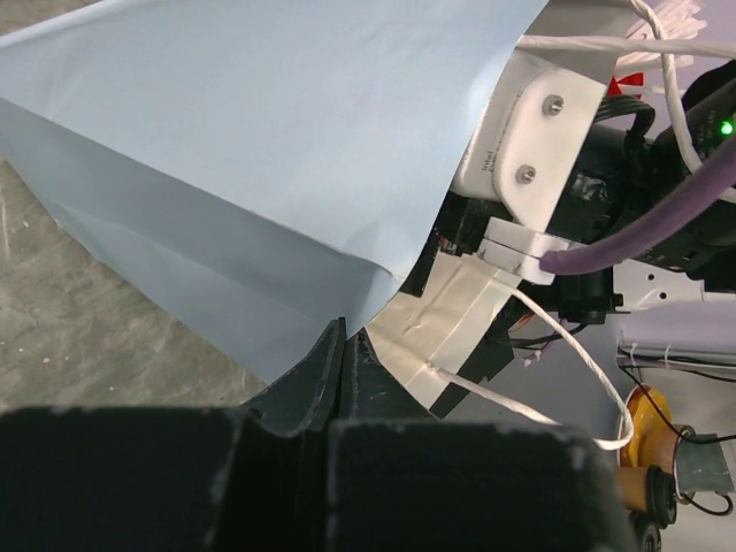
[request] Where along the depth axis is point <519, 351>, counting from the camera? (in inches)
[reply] Somewhere near 24.6in.
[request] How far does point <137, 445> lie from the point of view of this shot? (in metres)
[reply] I'd estimate 0.032m.
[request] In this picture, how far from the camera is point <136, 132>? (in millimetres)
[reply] Close to 156mm.
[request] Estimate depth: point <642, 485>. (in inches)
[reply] The depth is 25.8in.
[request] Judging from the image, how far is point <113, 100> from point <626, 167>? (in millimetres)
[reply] My estimate is 208mm.
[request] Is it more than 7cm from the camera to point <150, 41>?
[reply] yes
